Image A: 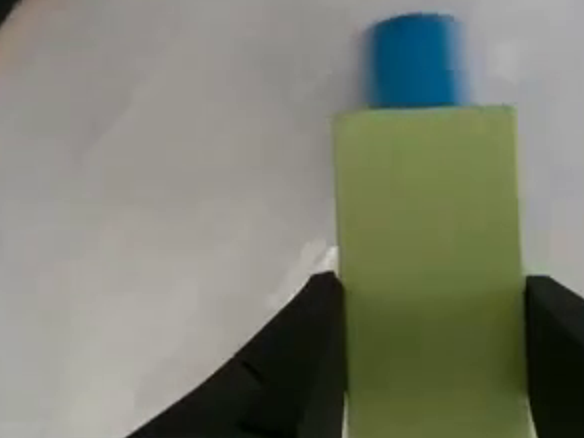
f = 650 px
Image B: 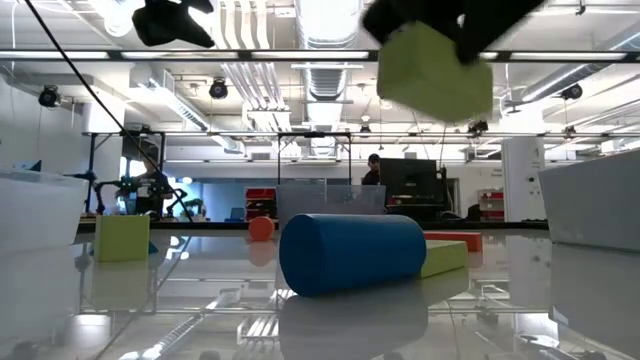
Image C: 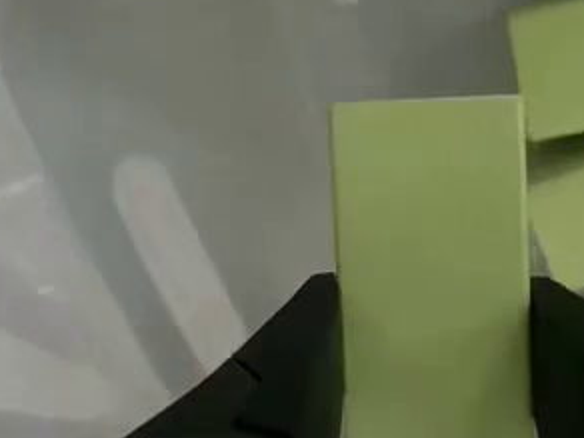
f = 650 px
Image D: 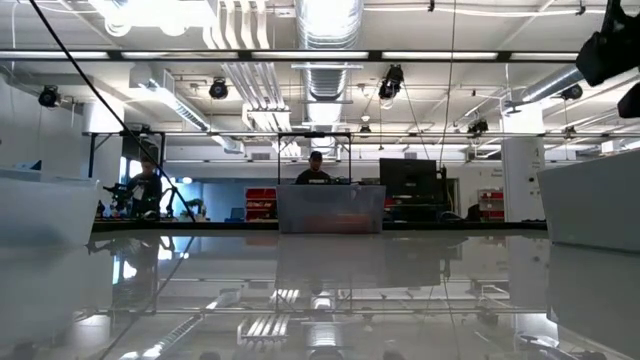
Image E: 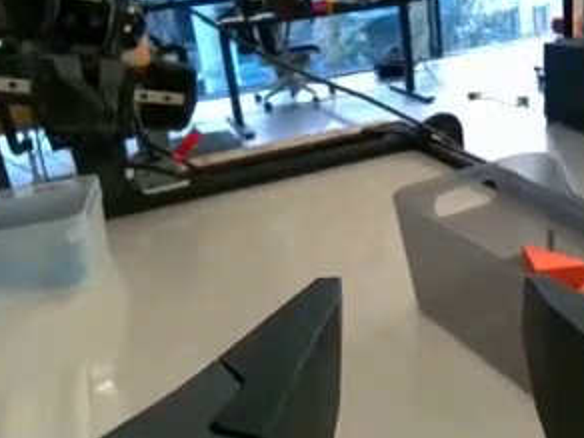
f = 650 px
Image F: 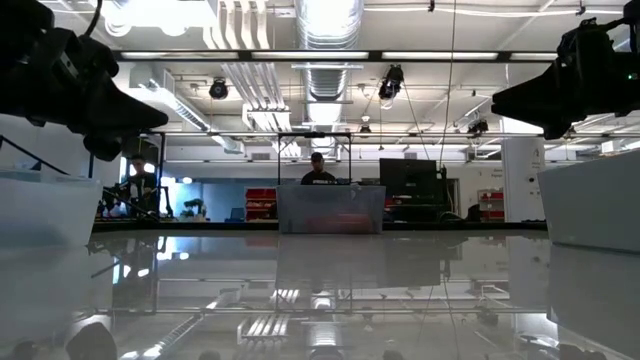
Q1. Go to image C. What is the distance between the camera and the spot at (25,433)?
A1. ~10.7 inches

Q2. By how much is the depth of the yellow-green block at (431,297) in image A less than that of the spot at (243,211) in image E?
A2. 21.6 inches

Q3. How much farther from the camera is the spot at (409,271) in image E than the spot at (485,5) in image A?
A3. 10.5 inches

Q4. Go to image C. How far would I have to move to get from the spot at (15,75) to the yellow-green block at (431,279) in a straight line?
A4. ~6.7 inches

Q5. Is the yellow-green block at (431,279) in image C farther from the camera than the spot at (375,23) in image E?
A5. nope

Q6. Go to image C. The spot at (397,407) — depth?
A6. ~3.6 inches

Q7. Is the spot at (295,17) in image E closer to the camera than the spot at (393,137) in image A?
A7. nope

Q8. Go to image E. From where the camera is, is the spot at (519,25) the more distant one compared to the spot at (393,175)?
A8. yep

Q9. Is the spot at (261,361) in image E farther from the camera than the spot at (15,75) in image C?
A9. nope

